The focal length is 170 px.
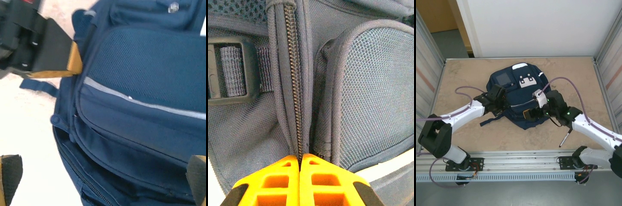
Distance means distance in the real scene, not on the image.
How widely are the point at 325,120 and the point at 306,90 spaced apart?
0.090ft

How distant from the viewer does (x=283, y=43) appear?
8.0 cm

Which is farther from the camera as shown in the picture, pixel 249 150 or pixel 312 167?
pixel 249 150

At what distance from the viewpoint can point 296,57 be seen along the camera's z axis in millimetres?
83

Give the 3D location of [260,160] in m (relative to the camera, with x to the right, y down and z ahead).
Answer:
(-0.038, 0.044, 0.124)

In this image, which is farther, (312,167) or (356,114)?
(356,114)

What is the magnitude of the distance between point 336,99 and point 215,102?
0.073 metres

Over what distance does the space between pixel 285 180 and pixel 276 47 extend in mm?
62

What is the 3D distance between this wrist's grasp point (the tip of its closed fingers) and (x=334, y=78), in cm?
5.3

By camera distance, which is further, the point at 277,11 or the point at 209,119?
the point at 209,119

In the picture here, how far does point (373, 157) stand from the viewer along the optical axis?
0.440 ft

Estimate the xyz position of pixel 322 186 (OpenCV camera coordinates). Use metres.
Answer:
(0.004, 0.031, 0.062)

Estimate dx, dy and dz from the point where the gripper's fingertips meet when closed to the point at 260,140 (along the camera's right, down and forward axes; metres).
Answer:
(-0.033, -0.006, 0.034)

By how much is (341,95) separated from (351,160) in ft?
0.162

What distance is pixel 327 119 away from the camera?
0.338 ft

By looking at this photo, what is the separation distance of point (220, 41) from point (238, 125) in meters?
0.059

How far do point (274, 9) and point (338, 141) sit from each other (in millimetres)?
82

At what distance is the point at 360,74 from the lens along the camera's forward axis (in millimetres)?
109

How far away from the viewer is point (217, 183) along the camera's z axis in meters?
0.153

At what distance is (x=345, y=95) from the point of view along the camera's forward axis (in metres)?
0.106

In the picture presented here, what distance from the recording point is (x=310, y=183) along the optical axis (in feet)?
0.209

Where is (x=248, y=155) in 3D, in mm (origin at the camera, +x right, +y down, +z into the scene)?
(-48, 40, 127)

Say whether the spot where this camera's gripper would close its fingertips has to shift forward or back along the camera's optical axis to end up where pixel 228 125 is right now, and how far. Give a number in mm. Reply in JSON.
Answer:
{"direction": "forward", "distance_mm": 26}

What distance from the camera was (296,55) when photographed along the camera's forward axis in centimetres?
8.2

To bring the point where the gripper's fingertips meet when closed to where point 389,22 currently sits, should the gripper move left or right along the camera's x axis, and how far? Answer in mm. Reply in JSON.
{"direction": "right", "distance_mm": 59}
